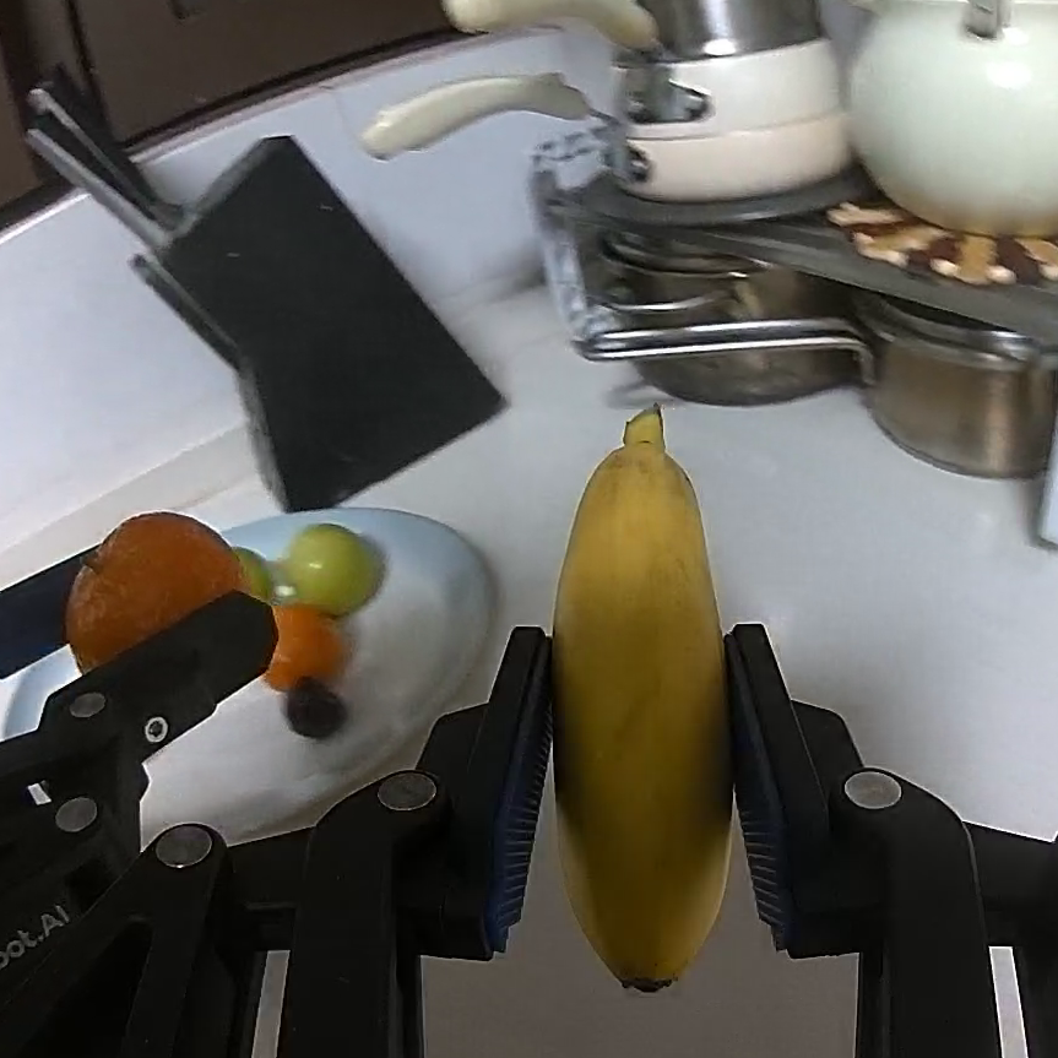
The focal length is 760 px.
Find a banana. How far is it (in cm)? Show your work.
Position in the image: (634, 665)
Edge pixels: (555, 702), (725, 695)
Apparent size = √((725 − 555)² + (702 − 695)²) = 170 px
True size ≈ 2.4 cm
Distance from the camera = focal length × true size / apparent size = 760 × 2.4 / 170 = 10.7 cm
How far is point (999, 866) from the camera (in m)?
0.07
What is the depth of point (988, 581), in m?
0.33
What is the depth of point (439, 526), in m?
0.39
